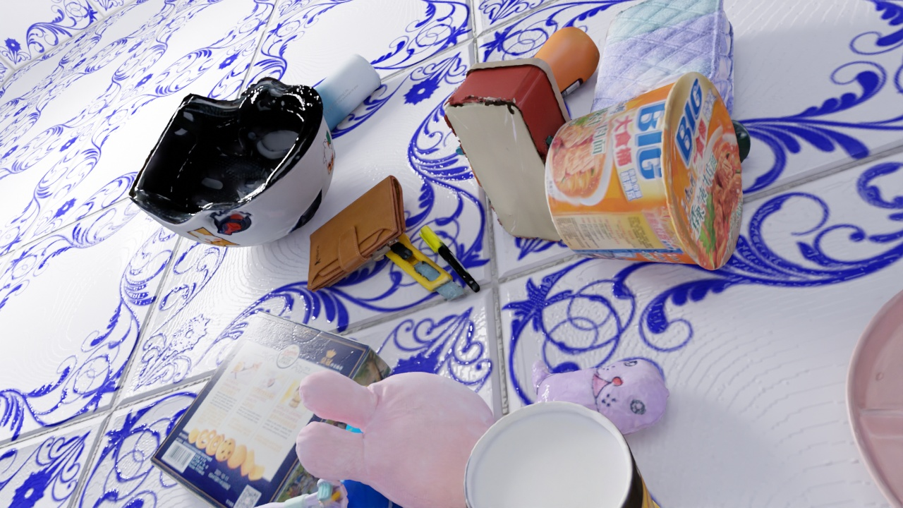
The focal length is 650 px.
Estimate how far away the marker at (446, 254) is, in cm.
66.4
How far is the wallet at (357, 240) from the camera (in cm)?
73.9
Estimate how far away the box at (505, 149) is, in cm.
58.7
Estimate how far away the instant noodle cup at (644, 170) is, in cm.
52.6
